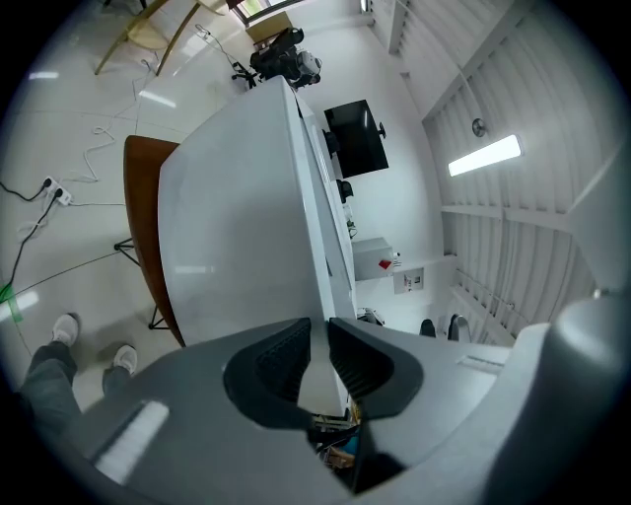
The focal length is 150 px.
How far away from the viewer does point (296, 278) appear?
0.334 feet

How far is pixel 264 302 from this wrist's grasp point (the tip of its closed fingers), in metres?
0.05

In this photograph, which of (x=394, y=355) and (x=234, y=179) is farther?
(x=234, y=179)

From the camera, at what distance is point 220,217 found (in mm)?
105

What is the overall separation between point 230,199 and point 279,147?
0.06 m

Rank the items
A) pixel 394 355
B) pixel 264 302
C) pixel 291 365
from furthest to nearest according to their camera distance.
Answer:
pixel 264 302 > pixel 291 365 > pixel 394 355

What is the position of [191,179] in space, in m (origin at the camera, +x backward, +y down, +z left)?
(-0.107, -0.065, 0.118)

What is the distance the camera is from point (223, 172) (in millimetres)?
103

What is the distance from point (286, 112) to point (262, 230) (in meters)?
0.10

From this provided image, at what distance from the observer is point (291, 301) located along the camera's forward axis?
4.04 inches

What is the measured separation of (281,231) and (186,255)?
3.76 inches

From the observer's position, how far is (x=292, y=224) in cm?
10.1

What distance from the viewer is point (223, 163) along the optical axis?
103 mm

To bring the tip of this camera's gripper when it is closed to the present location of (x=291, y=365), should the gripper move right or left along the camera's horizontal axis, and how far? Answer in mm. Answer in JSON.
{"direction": "left", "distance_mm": 24}

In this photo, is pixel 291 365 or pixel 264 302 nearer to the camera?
pixel 291 365

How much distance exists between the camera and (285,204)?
0.331 feet

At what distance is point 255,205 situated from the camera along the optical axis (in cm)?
10.1

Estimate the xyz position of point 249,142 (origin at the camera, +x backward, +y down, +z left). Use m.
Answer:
(-0.101, -0.087, 0.055)

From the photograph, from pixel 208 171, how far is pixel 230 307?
11.9 centimetres

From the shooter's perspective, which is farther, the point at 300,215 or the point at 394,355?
the point at 300,215

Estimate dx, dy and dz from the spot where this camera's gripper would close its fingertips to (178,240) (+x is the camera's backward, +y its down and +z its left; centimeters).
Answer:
(-0.1, -6.1, 13.9)

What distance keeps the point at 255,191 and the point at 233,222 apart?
0.095ft

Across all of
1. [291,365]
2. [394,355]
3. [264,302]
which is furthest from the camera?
[264,302]

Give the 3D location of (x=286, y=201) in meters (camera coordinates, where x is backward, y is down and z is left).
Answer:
(-0.101, -0.033, 0.022)

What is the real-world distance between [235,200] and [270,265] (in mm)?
57

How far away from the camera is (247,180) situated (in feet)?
0.33
